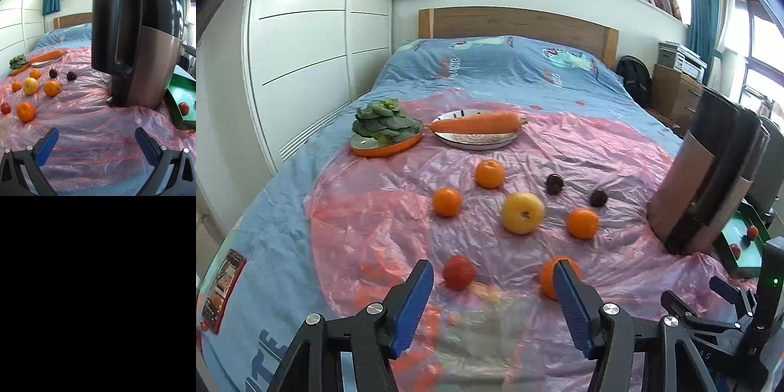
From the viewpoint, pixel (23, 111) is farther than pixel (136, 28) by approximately 5.5 cm.
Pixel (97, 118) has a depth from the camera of 15.0 cm.
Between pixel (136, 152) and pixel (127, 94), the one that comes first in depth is pixel (136, 152).
